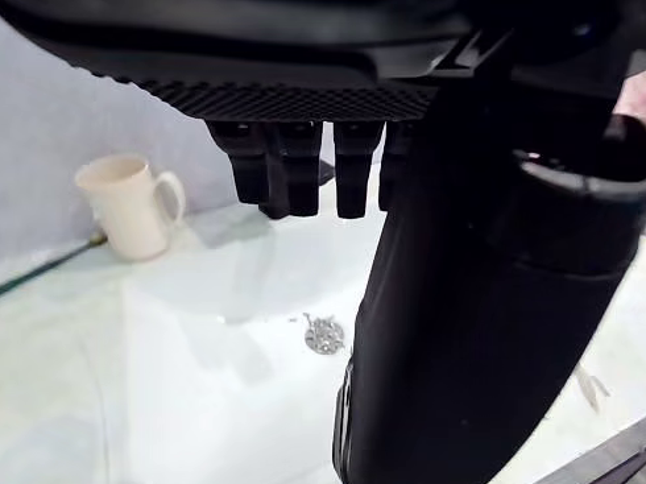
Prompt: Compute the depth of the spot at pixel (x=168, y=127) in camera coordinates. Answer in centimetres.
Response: About 50.6 cm.

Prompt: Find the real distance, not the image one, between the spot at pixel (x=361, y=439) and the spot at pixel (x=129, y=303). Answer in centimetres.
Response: About 48.1 cm.

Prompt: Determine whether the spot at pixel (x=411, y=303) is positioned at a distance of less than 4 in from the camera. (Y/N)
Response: Y.

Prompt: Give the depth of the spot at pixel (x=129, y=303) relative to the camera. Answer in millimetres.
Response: About 496 mm.

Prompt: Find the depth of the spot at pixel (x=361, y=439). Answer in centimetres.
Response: About 7.8 cm.

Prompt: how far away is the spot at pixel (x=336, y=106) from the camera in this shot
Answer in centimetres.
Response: About 7.5 cm.

